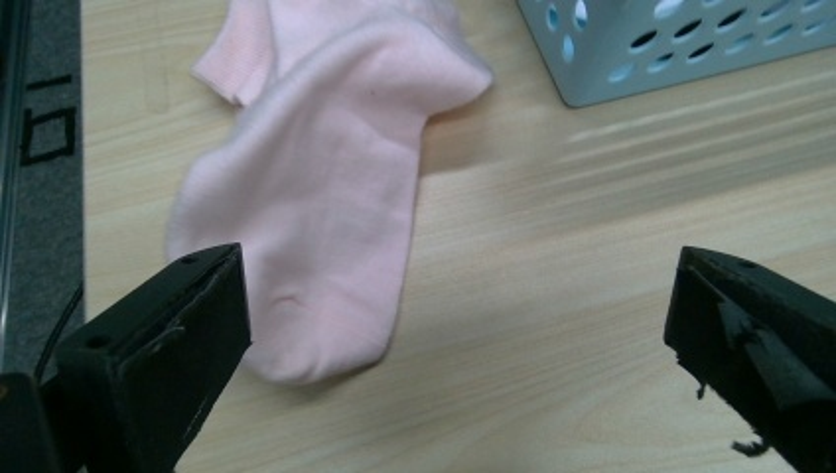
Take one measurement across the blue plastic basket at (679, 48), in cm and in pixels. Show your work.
Real span ≈ 10.2 cm
Opposite edges: (541, 54), (797, 54)
Span in pixels = 797 − 541 = 256 px
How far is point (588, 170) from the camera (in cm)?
16.6
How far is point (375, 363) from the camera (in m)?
0.147
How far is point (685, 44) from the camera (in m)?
0.146
